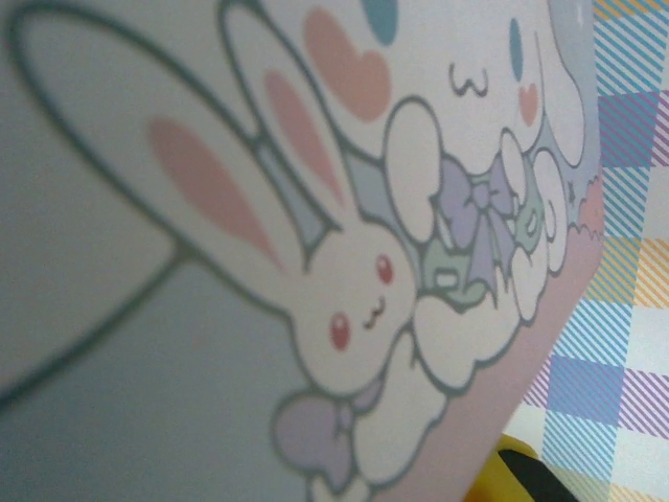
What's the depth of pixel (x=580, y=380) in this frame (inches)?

Looks like 22.6 in.

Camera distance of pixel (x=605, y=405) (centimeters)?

Roughly 56.2 cm.

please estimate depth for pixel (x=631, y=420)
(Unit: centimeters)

Estimated at 54.9 cm.

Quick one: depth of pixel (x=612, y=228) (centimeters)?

Roughly 52.5 cm from the viewpoint.

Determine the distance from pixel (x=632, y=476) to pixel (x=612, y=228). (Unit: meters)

My estimate is 0.344 m.

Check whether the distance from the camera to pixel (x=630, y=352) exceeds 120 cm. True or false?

false

